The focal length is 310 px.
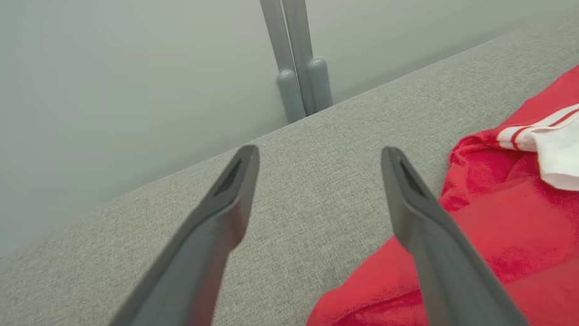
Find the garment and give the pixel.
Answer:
[570, 251]

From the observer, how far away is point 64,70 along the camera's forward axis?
0.444 meters

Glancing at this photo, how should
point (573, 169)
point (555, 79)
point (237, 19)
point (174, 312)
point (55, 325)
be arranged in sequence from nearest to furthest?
point (174, 312) < point (573, 169) < point (55, 325) < point (555, 79) < point (237, 19)

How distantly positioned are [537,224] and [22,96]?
0.607 meters

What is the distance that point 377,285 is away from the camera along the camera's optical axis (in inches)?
5.89

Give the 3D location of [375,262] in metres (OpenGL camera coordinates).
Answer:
(0.045, -0.051, -0.161)

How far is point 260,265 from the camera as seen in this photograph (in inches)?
8.91

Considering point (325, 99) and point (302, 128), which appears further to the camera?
point (325, 99)

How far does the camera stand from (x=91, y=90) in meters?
0.477

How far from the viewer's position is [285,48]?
0.547 metres

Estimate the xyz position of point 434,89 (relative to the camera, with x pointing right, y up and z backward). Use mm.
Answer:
(155, 79, -317)

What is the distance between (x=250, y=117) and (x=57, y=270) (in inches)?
16.50

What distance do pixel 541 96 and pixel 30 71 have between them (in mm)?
606

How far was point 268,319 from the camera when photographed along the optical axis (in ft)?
0.666

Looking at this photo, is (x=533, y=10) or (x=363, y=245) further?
(x=533, y=10)

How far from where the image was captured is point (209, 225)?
0.252ft

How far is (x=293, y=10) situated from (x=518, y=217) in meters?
0.455

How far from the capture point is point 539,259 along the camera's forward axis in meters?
0.153
